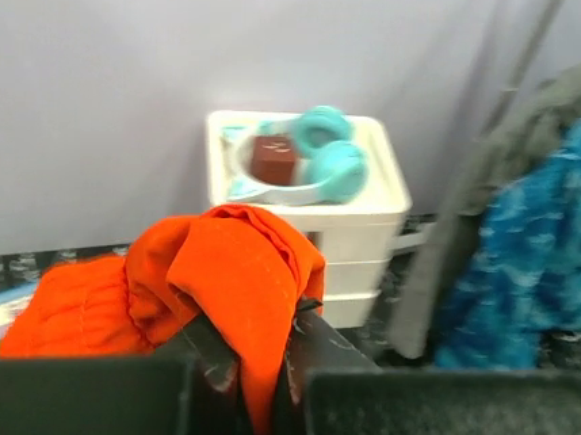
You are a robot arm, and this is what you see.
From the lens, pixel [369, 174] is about 770 millimetres away.
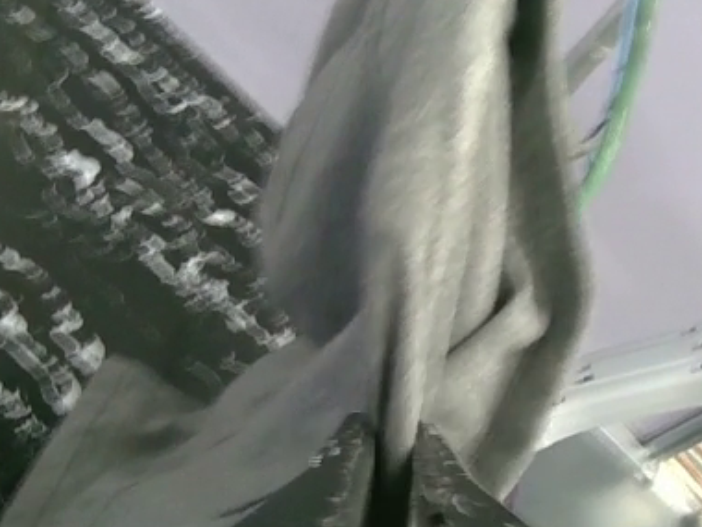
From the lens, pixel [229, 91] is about 888 millimetres away.
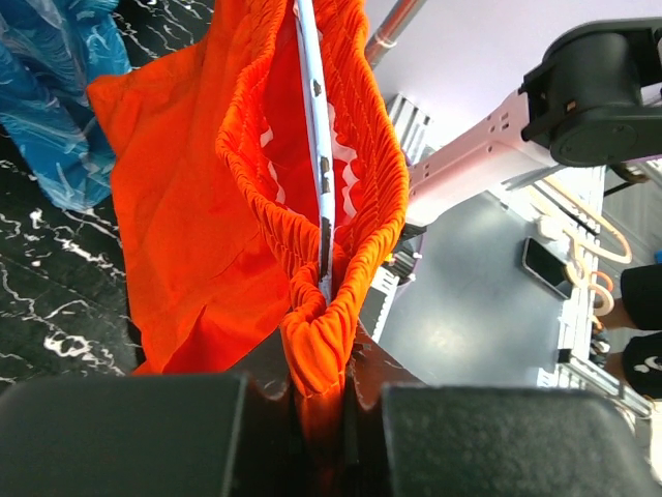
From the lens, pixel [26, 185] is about 458 millimetres away.
